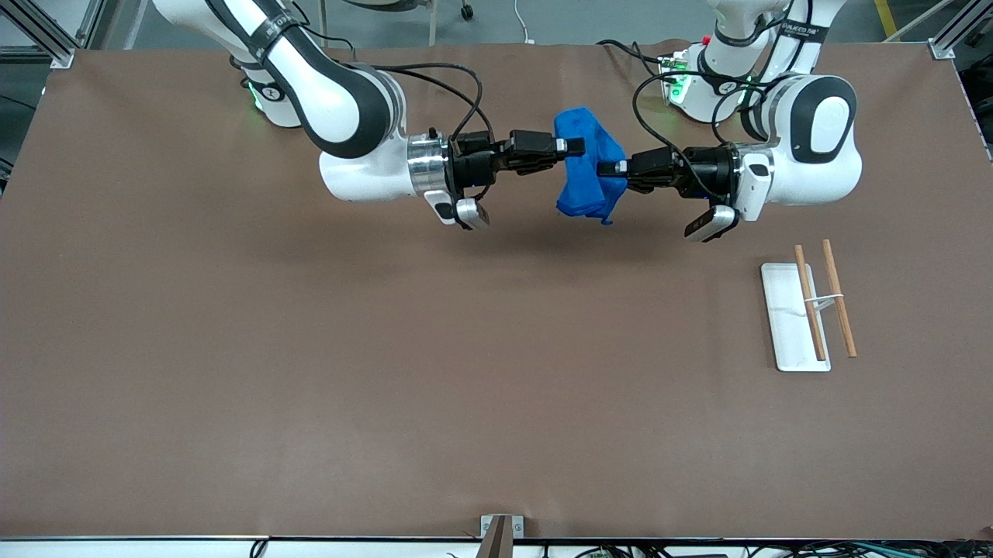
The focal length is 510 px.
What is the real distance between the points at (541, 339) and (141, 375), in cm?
86.4
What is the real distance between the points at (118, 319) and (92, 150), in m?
0.48
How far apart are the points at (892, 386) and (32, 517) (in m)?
1.74
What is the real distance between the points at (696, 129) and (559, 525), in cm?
98.8
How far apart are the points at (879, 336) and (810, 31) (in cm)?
70.5
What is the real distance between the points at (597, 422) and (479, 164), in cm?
61.6
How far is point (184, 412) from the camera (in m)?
1.06
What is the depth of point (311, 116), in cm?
57.5
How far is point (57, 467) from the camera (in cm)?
102.0
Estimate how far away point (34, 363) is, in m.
1.09
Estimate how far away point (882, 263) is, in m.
1.14
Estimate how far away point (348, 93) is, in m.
0.56
